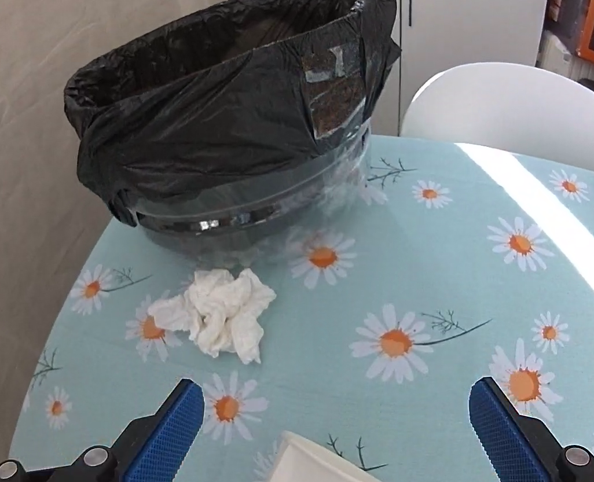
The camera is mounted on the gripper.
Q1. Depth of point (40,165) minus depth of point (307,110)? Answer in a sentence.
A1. It's 10.7 inches farther away.

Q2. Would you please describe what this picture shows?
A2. A robot gripper's view of a table with a daisy-patterned cloth, holding a clear container lined with a black bag and a crumpled white tissue, with a white chair behind.

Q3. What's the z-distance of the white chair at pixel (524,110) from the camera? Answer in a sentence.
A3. It's 15.3 inches away.

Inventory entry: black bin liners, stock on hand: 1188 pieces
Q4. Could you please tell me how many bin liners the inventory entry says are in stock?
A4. The entry lists 1188 pieces in stock.

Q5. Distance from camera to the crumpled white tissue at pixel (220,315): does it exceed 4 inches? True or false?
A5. true

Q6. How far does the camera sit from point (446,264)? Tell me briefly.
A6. Approximately 11.0 inches.

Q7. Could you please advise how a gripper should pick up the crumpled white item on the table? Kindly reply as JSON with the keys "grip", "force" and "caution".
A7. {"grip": "pinch the crumpled middle from above", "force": "light", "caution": "lift slowly, as it looks soft and may tear"}

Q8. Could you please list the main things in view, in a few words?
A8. Black-lined bin, crumpled tissue, flowered tablecloth, white chair, gripper fingers

